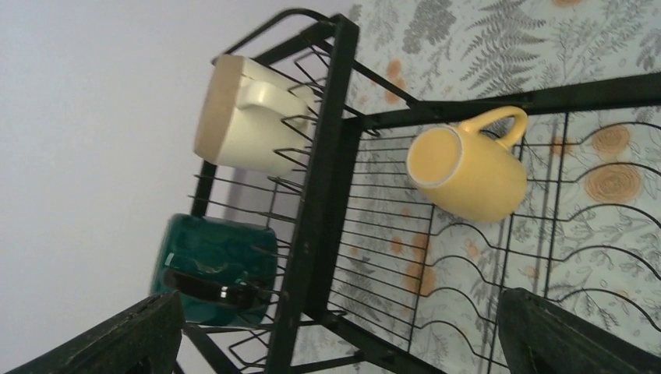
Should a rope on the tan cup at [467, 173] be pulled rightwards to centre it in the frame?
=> no
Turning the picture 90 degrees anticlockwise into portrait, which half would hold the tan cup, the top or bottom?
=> top
